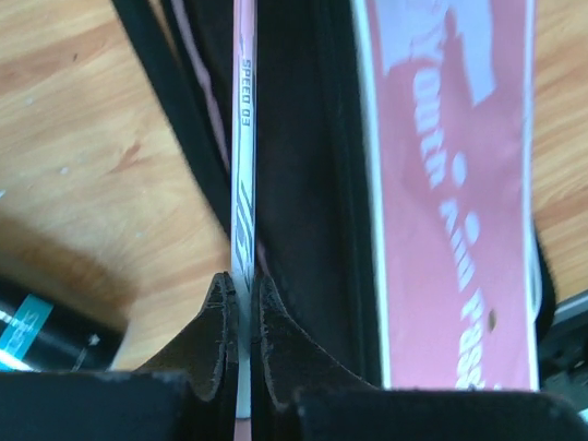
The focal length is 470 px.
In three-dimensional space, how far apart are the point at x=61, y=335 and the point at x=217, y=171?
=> It's about 0.120 m.
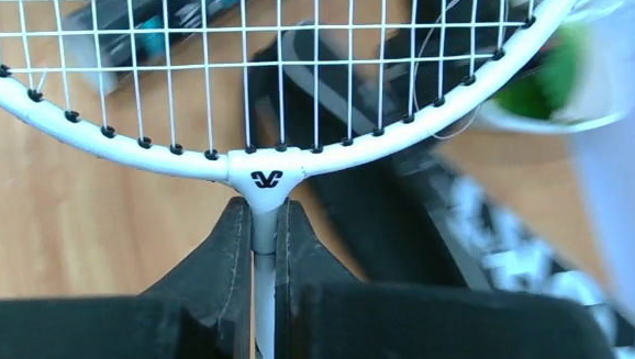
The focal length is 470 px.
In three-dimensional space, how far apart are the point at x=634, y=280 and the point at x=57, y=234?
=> It's about 0.688 m.
